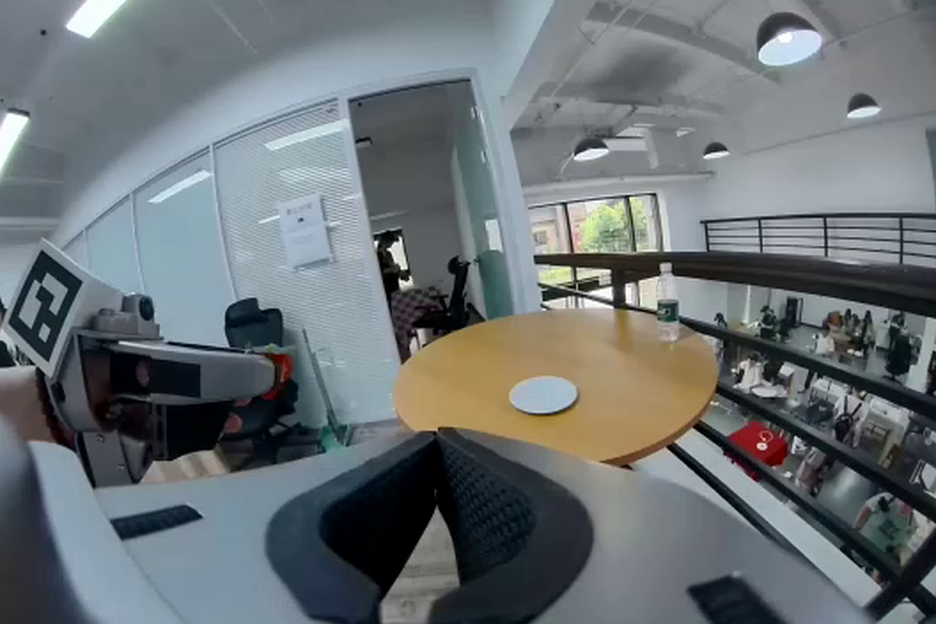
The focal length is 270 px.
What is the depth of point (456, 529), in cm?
8.6
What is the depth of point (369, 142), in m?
3.257
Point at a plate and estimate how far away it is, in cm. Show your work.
Position in the image: (546, 397)
Endpoints: (509, 396), (577, 396)
Span in pixels = 577 - 509 = 68 px
Physical span ≈ 15.3 cm
Distance = focal length · physical span / span in pixels = 270 · 15.3 / 68 = 60.8 cm
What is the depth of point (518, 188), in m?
1.704
